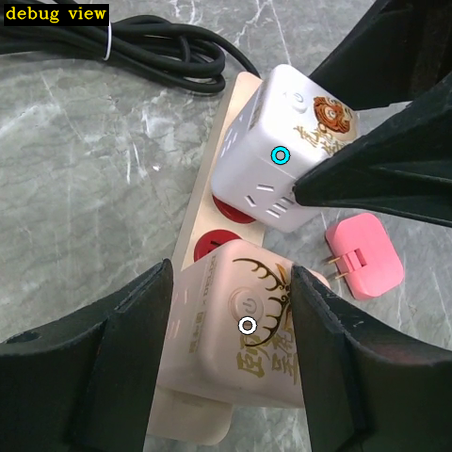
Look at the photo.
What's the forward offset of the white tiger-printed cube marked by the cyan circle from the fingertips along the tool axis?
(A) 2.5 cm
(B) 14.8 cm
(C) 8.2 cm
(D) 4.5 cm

(D) 4.5 cm

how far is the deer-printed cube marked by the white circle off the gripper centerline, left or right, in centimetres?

0.7 cm right

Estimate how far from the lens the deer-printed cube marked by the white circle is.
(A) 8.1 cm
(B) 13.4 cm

(B) 13.4 cm

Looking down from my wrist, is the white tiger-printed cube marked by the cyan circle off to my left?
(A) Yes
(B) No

(B) No

